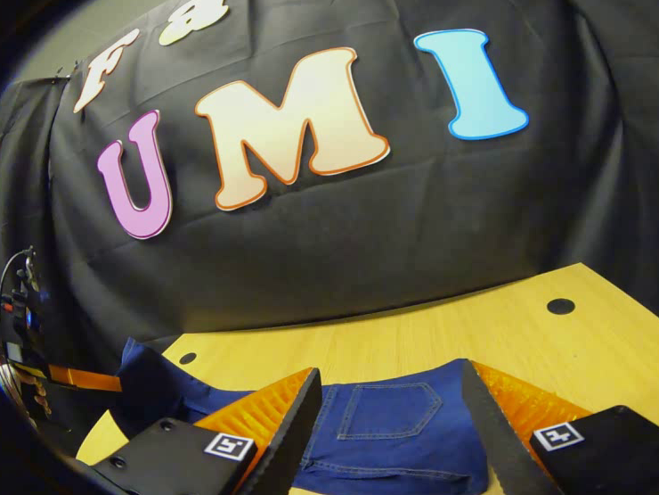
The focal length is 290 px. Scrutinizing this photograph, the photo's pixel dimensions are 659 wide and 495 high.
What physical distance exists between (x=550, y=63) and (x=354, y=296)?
31.00 inches

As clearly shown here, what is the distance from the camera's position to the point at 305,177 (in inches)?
21.52

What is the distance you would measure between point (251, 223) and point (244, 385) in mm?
384

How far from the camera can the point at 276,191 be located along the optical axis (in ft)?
1.85

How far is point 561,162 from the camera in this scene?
0.43 metres

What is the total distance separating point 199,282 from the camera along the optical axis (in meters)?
0.68

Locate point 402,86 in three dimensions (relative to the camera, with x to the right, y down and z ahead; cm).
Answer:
(12.8, -36.4, 46.8)

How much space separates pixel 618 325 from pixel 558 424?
44.8 centimetres

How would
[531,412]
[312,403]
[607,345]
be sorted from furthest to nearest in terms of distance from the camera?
[607,345]
[312,403]
[531,412]

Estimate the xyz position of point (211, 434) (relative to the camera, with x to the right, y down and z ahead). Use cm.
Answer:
(-4.7, 7.3, 7.3)

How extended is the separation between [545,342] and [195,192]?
760 mm

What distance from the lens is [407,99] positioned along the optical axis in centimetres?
47.3

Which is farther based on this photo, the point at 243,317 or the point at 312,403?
the point at 243,317

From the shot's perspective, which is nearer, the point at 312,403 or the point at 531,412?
the point at 531,412

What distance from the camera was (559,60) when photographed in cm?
34.8

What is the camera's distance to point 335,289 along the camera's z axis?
0.63m

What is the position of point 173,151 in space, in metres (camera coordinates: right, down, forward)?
(-0.378, -0.246, 0.557)

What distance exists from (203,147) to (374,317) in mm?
582

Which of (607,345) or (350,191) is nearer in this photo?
(607,345)

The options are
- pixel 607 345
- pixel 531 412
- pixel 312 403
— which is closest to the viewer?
pixel 531 412

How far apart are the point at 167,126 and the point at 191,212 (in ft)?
0.82

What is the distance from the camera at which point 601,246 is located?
1.548 ft

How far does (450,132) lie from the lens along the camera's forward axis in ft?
1.55
